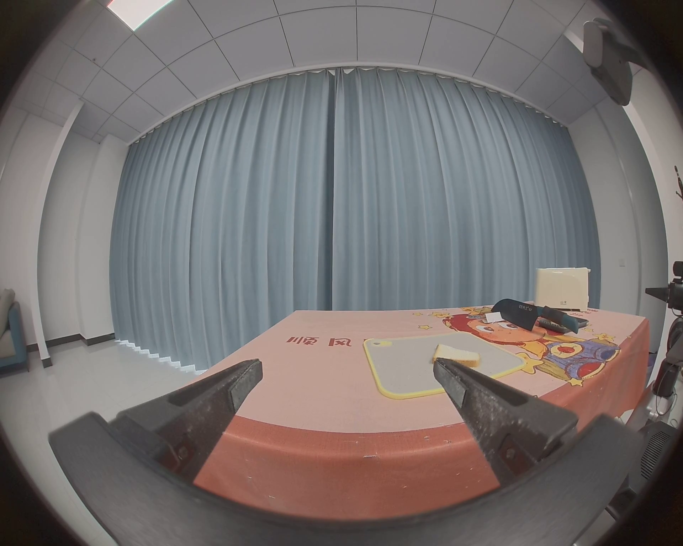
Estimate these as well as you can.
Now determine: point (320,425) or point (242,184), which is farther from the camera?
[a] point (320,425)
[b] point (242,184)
[b] point (242,184)
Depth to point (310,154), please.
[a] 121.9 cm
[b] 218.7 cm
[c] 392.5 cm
[a] 121.9 cm
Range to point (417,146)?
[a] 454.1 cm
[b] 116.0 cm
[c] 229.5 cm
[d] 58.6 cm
[b] 116.0 cm
